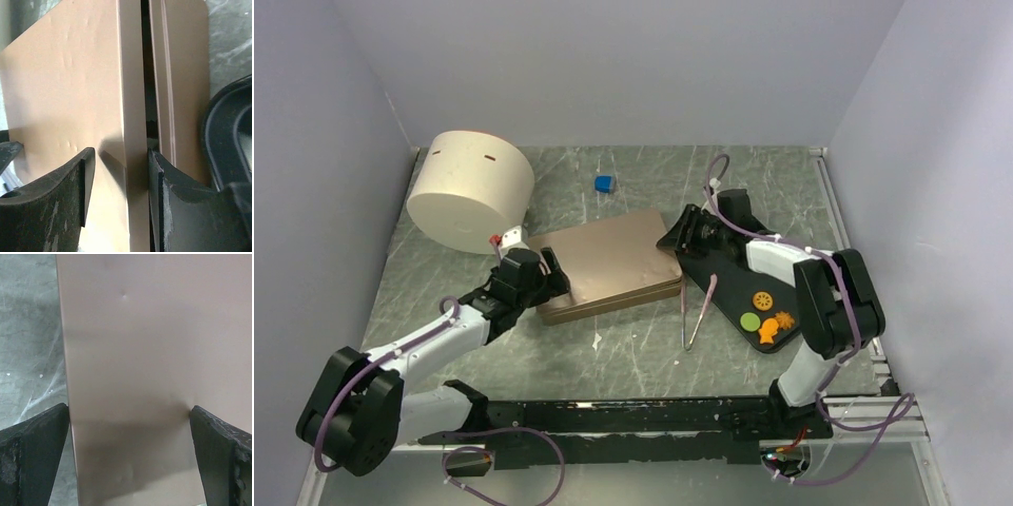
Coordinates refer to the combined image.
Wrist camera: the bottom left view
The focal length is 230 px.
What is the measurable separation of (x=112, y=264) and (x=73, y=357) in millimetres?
58

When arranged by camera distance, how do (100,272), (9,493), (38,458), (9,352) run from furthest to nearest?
1. (9,352)
2. (100,272)
3. (38,458)
4. (9,493)

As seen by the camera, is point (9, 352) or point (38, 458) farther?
point (9, 352)

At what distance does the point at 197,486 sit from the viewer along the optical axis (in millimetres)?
153

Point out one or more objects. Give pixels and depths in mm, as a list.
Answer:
- lid (210, 332): 147 mm

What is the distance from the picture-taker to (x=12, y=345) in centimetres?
17.5

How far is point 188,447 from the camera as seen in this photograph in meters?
0.149

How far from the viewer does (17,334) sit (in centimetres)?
17.6

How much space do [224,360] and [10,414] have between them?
0.163m

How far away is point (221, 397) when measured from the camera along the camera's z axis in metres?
0.152

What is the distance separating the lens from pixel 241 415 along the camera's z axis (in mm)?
158

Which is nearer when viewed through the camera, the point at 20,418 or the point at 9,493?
the point at 9,493

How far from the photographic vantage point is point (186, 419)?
14.7cm

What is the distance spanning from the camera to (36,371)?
0.596 ft

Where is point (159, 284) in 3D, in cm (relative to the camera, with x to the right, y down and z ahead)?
(2.1, -5.9, 13.8)

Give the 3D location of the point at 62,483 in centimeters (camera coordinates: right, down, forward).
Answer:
(-5.3, 8.7, 19.3)

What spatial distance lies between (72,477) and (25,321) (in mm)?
133
